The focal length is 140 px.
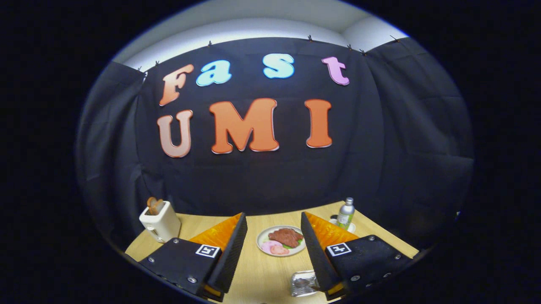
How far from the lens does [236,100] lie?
1.908ft

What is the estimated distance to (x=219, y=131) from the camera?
24.02 inches

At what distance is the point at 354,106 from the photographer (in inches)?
23.79

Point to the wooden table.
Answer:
[258,274]

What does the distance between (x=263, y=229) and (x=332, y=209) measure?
0.402m

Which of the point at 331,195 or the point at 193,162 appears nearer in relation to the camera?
the point at 193,162

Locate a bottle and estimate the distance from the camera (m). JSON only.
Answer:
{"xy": [345, 213], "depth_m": 0.436}

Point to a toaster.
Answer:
[159,222]

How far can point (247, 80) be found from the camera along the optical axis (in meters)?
0.562

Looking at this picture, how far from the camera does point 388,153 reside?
631 mm

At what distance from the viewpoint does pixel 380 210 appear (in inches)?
27.39

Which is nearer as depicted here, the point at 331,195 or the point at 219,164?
the point at 219,164

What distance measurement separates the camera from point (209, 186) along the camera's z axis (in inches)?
26.84

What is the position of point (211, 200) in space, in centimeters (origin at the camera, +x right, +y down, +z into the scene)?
(-36.1, 28.5, 70.5)

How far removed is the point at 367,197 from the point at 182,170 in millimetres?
1160

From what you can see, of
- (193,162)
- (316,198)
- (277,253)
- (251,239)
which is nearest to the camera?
(277,253)

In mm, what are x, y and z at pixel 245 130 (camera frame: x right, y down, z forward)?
(-130, -144, 614)

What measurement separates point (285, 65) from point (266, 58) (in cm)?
10.9

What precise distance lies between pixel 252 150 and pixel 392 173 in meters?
0.841

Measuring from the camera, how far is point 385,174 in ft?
2.195
